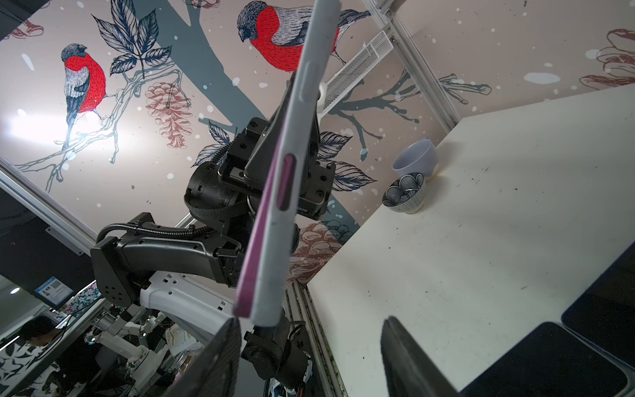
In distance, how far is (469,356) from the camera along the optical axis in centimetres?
30.6

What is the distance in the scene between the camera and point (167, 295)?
0.38m

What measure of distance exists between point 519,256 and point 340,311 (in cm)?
34.0

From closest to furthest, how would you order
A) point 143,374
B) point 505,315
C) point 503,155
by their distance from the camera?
point 505,315 → point 503,155 → point 143,374

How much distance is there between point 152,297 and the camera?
0.37 metres

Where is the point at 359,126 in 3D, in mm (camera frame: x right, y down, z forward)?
(133, -218, 756)

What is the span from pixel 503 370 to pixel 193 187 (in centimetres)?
40.0

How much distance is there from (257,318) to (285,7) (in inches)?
31.45

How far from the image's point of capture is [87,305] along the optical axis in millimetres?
697

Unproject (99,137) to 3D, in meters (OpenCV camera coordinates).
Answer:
(-0.569, -0.148, 0.593)

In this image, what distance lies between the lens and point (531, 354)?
0.26 meters

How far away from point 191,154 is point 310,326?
20.96 inches

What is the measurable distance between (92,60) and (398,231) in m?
0.86

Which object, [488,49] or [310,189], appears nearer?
[310,189]

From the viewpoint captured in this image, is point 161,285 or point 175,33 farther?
point 175,33

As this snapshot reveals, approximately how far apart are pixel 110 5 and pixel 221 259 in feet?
2.31

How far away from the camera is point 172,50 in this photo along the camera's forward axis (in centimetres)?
60.6

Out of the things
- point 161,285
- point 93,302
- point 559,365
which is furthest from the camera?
point 93,302

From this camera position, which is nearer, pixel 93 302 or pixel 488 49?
pixel 488 49

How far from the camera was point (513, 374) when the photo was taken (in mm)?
263

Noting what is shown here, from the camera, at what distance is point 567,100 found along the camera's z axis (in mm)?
496

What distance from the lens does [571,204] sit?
1.146 ft

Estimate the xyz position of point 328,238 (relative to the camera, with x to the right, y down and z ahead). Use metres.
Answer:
(0.037, 0.124, 0.784)
